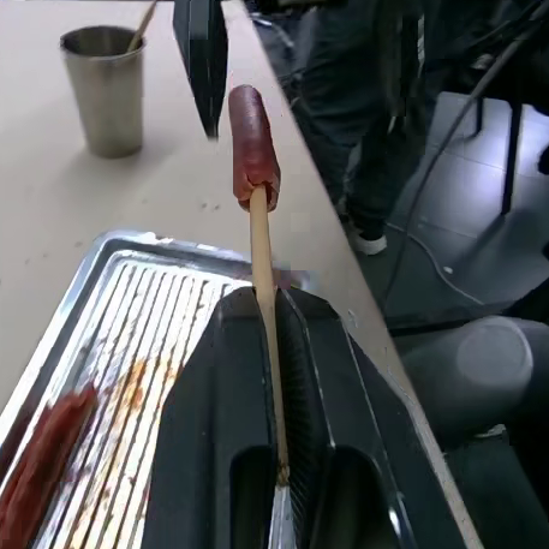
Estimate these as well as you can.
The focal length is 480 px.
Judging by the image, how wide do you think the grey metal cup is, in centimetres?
Looks like 5.0 centimeters.
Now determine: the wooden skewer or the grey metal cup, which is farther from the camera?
It's the grey metal cup.
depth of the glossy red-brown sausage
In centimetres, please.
Its depth is about 13.3 centimeters.
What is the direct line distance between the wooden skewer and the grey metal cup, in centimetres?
They're about 29.5 centimeters apart.
